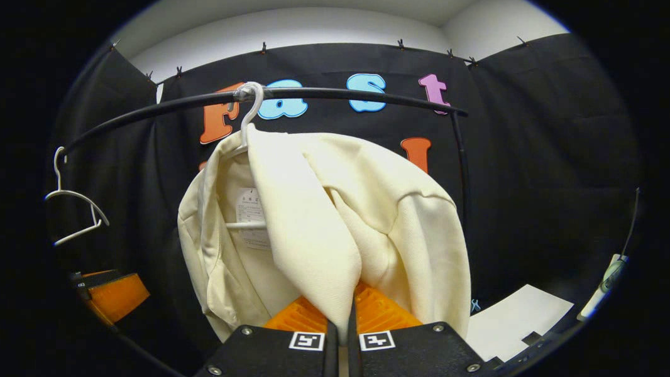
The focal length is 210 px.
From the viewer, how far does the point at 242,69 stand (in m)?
0.851

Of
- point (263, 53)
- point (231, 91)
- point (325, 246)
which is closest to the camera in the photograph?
point (325, 246)

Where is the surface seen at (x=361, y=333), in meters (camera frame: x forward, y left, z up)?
(0.072, -0.012, -0.078)

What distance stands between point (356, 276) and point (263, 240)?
15.4 cm

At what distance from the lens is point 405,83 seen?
3.033 feet

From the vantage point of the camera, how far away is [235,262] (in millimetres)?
226

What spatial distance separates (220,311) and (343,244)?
0.198 metres

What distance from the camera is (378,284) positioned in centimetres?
13.3

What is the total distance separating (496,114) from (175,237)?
2104 mm

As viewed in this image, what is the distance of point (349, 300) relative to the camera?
0.101m

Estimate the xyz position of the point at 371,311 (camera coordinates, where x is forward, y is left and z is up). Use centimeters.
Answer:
(9.3, -2.0, -7.9)

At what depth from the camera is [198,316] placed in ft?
2.469

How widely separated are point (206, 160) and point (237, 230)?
867 mm

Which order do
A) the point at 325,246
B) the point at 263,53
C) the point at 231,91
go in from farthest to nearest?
the point at 263,53
the point at 231,91
the point at 325,246

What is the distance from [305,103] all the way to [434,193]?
0.889 metres

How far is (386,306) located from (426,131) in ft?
3.336

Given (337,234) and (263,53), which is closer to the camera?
(337,234)

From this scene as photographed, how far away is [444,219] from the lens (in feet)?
0.468

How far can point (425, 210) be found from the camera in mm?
141

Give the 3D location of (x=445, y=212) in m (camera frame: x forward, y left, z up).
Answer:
(0.142, -0.087, -0.021)

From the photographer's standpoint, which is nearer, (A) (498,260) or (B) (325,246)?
(B) (325,246)

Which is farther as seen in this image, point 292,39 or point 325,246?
point 292,39

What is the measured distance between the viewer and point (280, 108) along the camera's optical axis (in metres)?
0.859
